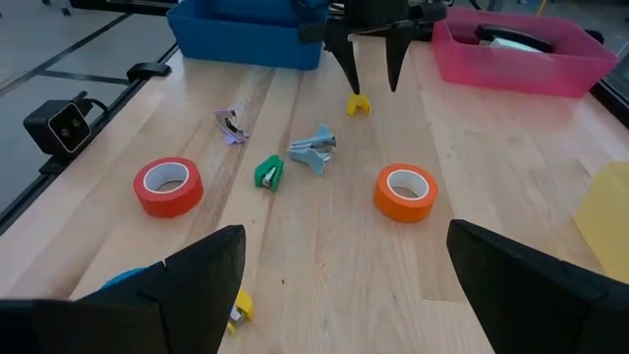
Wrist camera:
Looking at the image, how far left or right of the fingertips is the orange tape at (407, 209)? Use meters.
0.077 metres to the right
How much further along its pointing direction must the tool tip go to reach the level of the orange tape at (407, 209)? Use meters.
around 0.180 metres
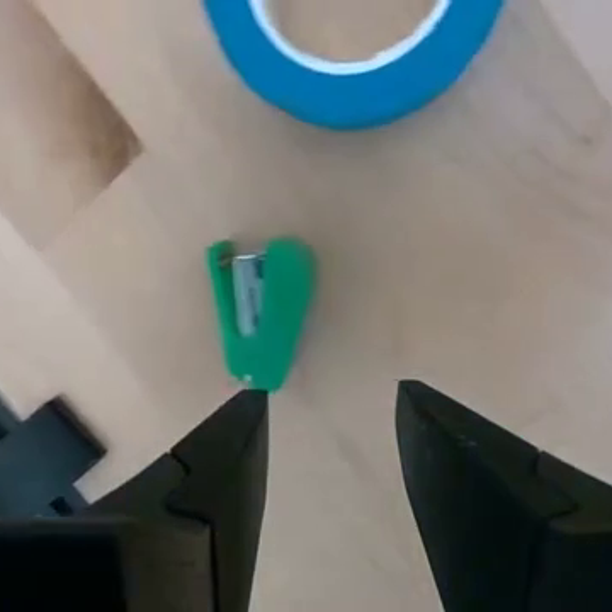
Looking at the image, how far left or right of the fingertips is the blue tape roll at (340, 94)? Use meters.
0.002 metres to the right
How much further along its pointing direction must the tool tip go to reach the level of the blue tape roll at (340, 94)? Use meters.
around 0.025 metres
